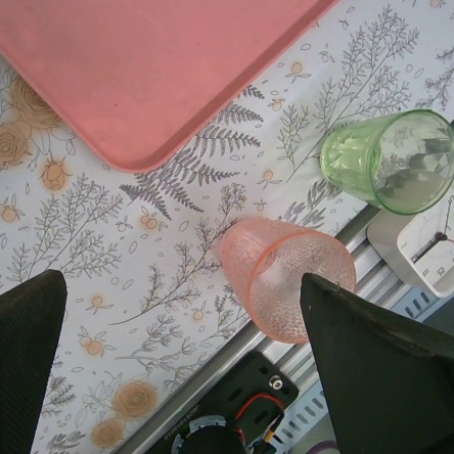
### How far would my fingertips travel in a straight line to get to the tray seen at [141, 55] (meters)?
Around 0.207 meters to the tray seen at [141, 55].

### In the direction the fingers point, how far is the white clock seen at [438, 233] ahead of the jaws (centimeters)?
Estimated 14.7 centimeters.

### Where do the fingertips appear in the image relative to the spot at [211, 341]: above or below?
The fingertips appear above the spot at [211, 341] in the image.

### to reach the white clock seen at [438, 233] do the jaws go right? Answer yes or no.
yes

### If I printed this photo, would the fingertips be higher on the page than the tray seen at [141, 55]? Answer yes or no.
No.

